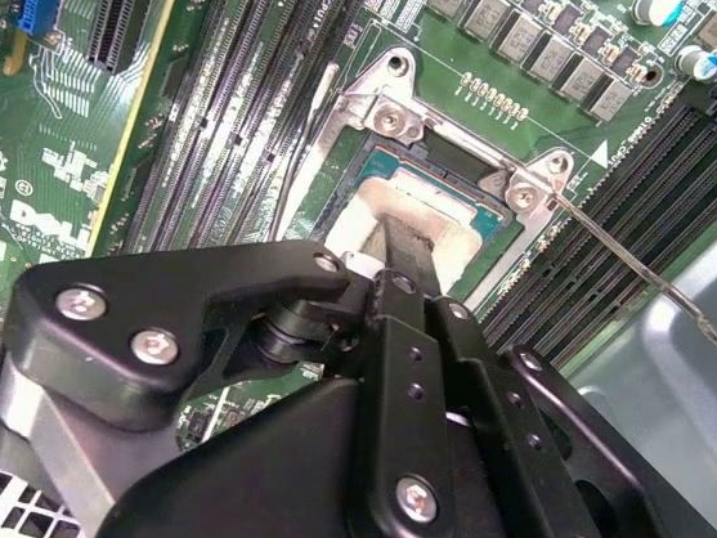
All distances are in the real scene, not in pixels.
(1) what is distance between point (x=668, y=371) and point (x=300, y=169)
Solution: ~5.3 inches
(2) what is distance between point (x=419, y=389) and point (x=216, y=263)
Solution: ~1.7 inches
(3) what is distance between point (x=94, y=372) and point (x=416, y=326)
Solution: ~2.6 inches
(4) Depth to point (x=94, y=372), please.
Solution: ~2.5 inches
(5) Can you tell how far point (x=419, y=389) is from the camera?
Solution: ~3.3 inches
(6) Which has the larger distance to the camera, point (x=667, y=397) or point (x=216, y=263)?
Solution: point (x=667, y=397)
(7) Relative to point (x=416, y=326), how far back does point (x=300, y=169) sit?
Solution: ~1.7 inches
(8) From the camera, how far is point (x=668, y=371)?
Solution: ~6.4 inches
